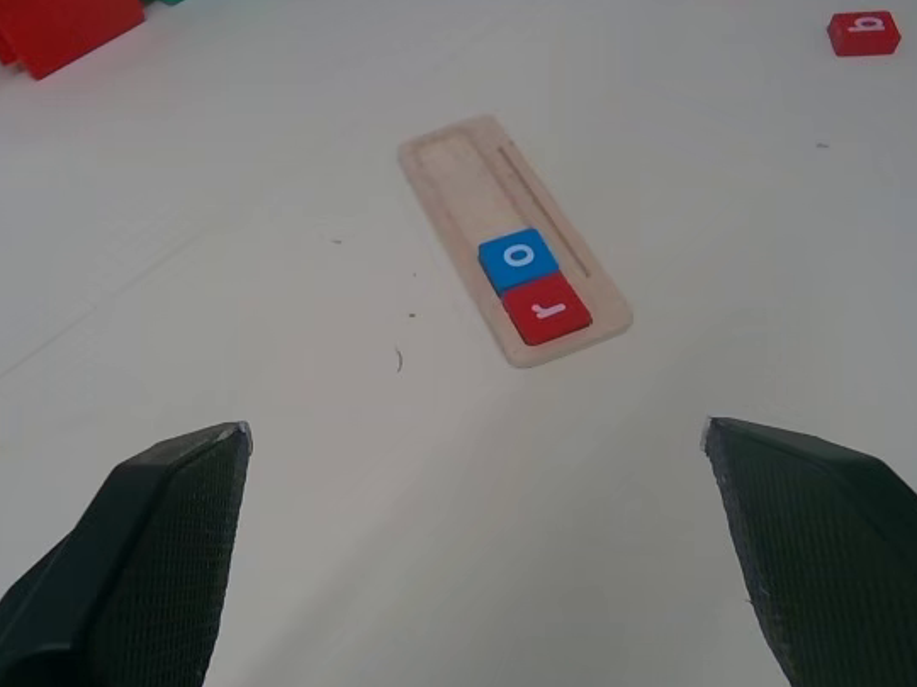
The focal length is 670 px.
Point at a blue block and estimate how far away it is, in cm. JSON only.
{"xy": [518, 258], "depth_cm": 31.3}
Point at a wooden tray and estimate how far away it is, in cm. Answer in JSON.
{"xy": [478, 187], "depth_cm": 35.4}
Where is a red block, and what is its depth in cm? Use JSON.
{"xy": [870, 31], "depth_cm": 36.3}
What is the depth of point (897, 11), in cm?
38.5
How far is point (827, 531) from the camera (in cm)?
7.4
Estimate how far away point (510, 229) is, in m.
0.333
